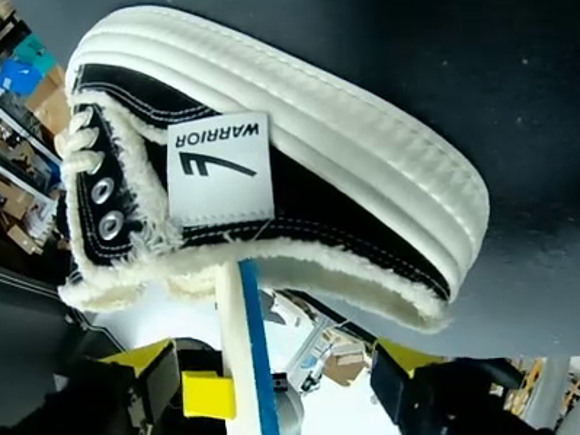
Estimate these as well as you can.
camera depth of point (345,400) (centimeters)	276.8
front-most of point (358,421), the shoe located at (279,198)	shoe located at (279,198)
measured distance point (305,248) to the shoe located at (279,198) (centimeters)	1.7
